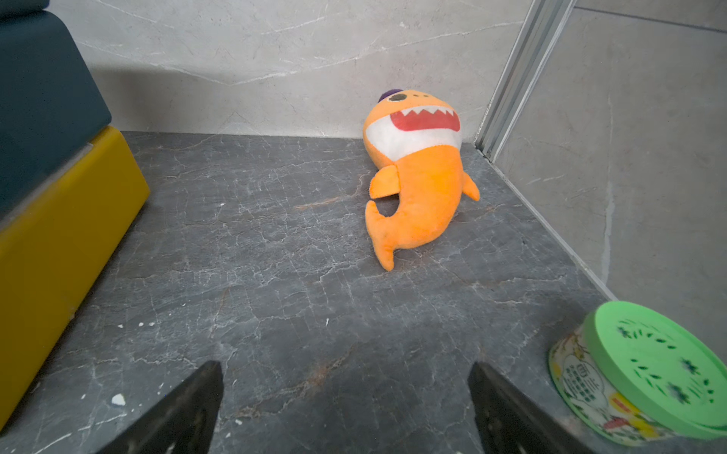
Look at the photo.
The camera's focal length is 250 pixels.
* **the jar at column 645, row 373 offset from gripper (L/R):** Right 6.3 inches.
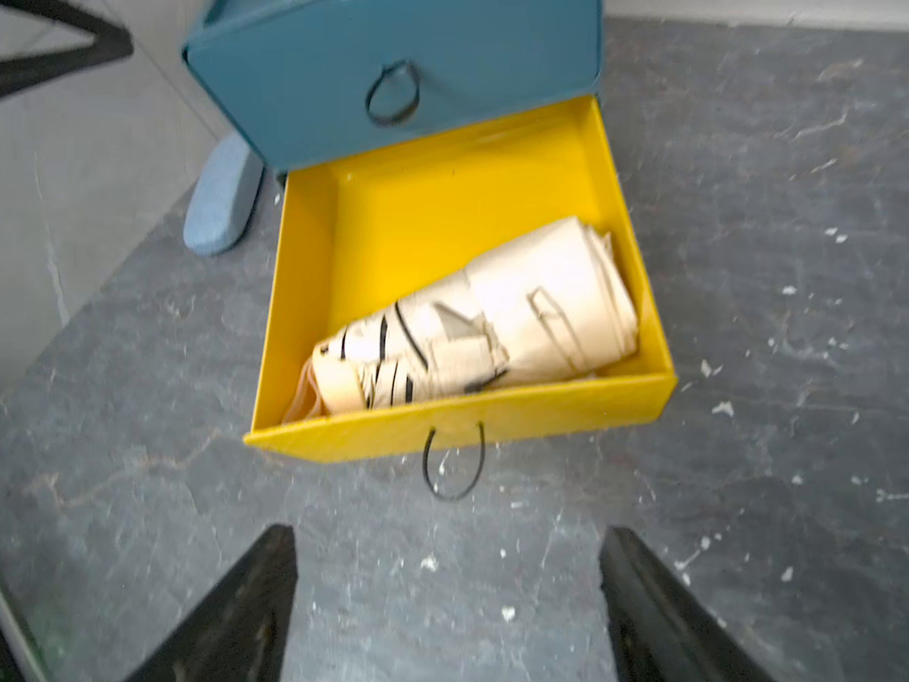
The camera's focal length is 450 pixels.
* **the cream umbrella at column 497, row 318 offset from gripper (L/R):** Right 0.5 inches.
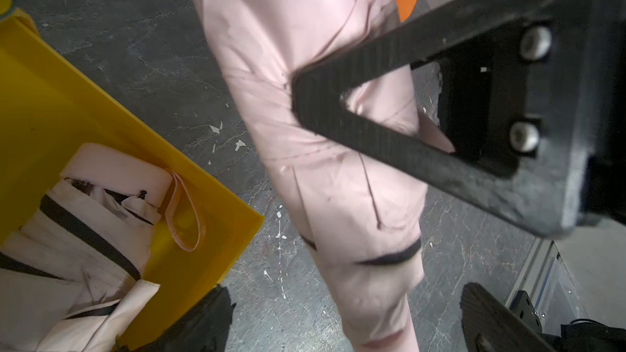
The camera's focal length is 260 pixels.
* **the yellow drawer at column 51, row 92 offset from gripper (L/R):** Left 7.9 inches.
